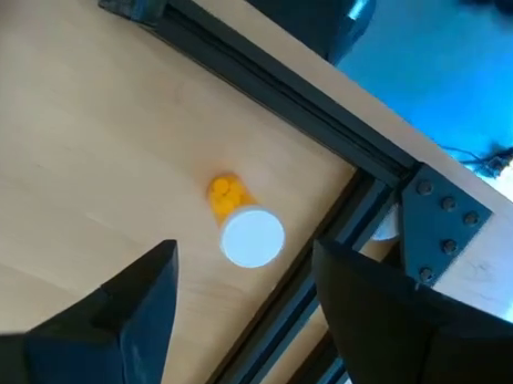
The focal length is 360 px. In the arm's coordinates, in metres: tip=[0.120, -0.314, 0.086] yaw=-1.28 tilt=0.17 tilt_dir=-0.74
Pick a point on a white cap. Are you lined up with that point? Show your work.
White cap: pixel (244, 226)
Where the gripper would land: (222, 221)
Gap right in the picture ≈ 0.009 m
Gap up in the picture ≈ -0.003 m
Picture right, in the arm's axes = (cos(yaw), sin(yaw)) = (cos(-1.28), sin(-1.28)) = (0.287, -0.958)
Picture up, in the arm's axes = (-sin(yaw), cos(yaw)) = (0.958, 0.287)
Move = gap right * picture right + gap up * picture up = 0.009 * (0.287, -0.958) + (-0.003) * (0.958, 0.287) = (0.000, -0.009) m
Target = tip + move = (0.120, -0.314) + (0.000, -0.009) = (0.120, -0.323) m
Distance to move = sqrt(0.000^2 + (-0.009)^2) = 0.009 m
Lined up (within 0.02 m)? 0.009 < 0.02, so yes
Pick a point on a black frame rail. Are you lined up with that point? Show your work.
Black frame rail: pixel (299, 101)
Where the gripper would land: (222, 221)
Gap right in the picture ≈ 0.046 m
Gap up in the picture ≈ 0.046 m
Picture right, in the arm's axes = (cos(yaw), sin(yaw)) = (cos(-1.28), sin(-1.28)) = (0.287, -0.958)
Picture up, in the arm's axes = (-sin(yaw), cos(yaw)) = (0.958, 0.287)
Move = gap right * picture right + gap up * picture up = 0.046 * (0.287, -0.958) + 0.046 * (0.958, 0.287) = (0.057, -0.031) m
Target = tip + move = (0.120, -0.314) + (0.057, -0.031) = (0.177, -0.345) m
Distance to move = sqrt(0.057^2 + (-0.031)^2) = 0.065 m
Lined up (within 0.02 m)? 0.065 >= 0.02, so no
